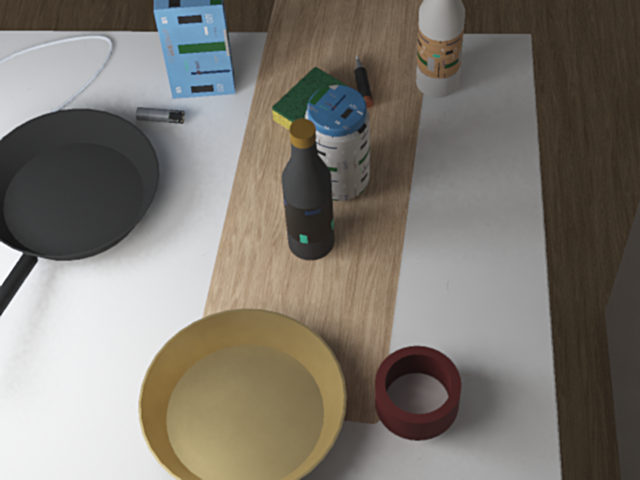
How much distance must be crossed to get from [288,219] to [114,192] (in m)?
0.266

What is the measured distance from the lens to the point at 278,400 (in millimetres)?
1450

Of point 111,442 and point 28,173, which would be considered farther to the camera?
point 28,173

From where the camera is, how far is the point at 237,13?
2912mm

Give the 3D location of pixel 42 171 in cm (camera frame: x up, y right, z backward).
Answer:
(9.2, -37.4, -165.1)

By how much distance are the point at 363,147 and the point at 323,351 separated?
26.7 centimetres

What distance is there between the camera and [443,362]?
4.661 ft

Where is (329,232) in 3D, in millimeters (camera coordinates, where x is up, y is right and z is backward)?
(9, 12, -1530)

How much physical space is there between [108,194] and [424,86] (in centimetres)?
45.6

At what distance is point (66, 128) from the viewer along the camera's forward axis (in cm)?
166.5

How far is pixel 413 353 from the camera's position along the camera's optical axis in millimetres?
1429

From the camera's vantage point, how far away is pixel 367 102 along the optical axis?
1.683 metres

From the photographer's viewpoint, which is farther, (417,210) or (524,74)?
(524,74)

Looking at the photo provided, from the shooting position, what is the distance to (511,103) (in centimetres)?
169.1

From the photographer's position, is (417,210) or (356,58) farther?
(356,58)

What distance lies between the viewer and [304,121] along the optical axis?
139.1 centimetres

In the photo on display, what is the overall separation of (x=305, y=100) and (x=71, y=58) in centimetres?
35.9
